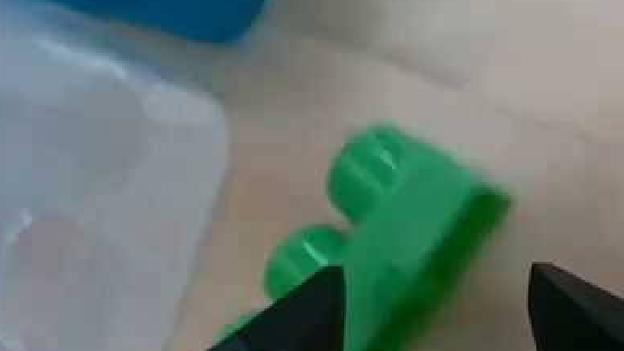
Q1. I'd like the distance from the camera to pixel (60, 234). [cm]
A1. 21.4 cm

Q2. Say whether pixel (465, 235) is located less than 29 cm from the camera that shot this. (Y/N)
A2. Y

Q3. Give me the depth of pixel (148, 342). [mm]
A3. 190 mm

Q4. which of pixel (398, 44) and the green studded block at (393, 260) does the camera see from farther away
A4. pixel (398, 44)

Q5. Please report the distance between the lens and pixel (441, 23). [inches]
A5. 5.7 in

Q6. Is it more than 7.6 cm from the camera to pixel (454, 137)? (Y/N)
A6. Y

